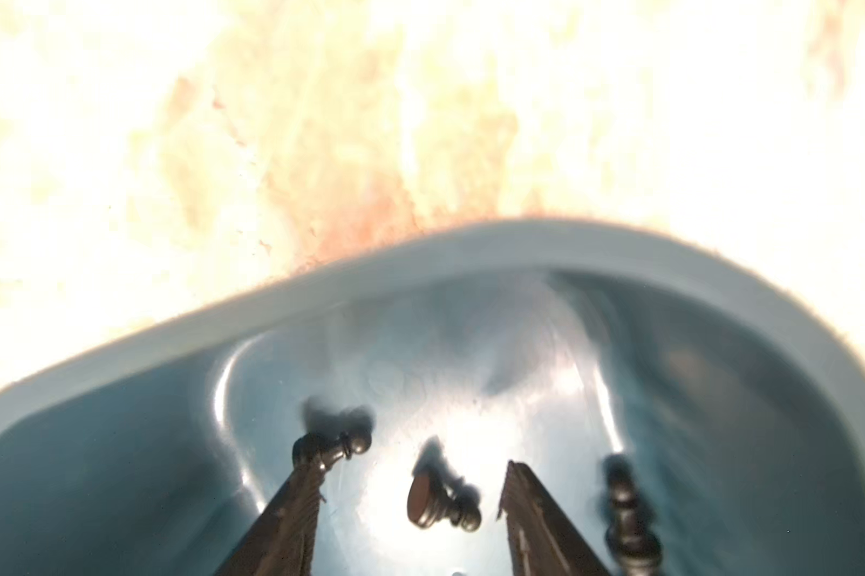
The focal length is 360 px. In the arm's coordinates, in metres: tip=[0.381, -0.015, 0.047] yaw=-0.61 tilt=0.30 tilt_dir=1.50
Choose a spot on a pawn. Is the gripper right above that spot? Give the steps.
Pawn: pixel (345, 444)
Going straight down, the gripper lands at: (419, 416)
Error right in the image ≈ -0.024 m
Error up in the image ≈ -0.007 m
Image right, in the arm's axes = (cos(yaw), sin(yaw)) = (cos(-0.61), sin(-0.61)) = (0.820, -0.573)
Image up, in the arm's axes = (-sin(yaw), cos(yaw)) = (0.573, 0.820)
Move = error right × image right + error up × image up = -0.024 × (0.820, -0.573) + (-0.007) × (0.573, 0.820) = (-0.024, 0.008) m
Goal = tip + move = (0.381, -0.015) + (-0.024, 0.008) = (0.357, -0.007) m
Distance to move = √((-0.024)² + 0.008²) = 0.025 m
Lined up (within 0.02 m)? 0.025 ≥ 0.02, so no
